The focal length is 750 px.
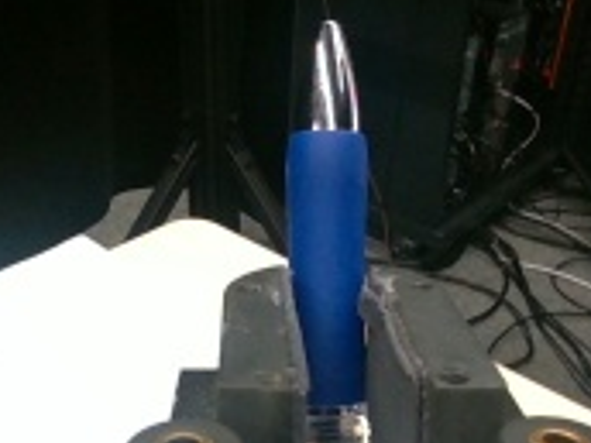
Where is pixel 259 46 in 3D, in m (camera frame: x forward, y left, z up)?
(1.486, 0.072, 0.338)

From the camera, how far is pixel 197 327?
1.319 ft

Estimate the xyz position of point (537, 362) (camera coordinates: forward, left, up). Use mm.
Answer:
(1365, -441, -259)

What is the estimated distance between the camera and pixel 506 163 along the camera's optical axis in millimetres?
1784

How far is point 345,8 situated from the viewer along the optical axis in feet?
4.76

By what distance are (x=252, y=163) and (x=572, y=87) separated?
86.2 cm

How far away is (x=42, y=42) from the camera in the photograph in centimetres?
100.5

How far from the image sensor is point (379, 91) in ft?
4.87

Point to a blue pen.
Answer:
(324,245)

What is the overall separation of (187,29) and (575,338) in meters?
0.91

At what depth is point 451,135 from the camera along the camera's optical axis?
148.5 cm

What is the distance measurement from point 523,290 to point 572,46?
2.060 ft

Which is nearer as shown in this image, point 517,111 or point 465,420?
point 465,420

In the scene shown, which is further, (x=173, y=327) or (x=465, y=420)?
(x=173, y=327)

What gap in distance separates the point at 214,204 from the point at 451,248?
523mm

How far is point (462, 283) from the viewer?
157.6 centimetres

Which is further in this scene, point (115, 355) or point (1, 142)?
point (1, 142)

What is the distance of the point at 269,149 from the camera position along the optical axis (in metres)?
1.56
